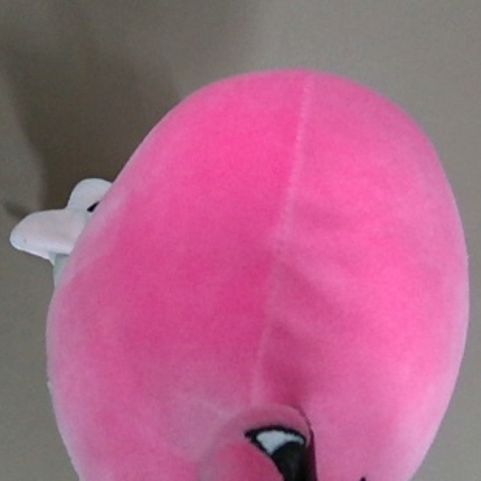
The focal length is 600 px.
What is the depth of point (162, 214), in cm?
16.7
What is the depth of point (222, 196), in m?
0.168
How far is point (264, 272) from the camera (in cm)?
16.0
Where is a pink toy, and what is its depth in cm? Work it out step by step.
Location: (264, 278)
Edge pixels: (115, 182), (411, 472)
Apparent size = √((411 − 115)² + (472 − 182)²) = 414 px
Physical size ≈ 12.0 cm
Distance = focal length × physical size / apparent size = 600 × 12.0 / 414 = 17.4 cm
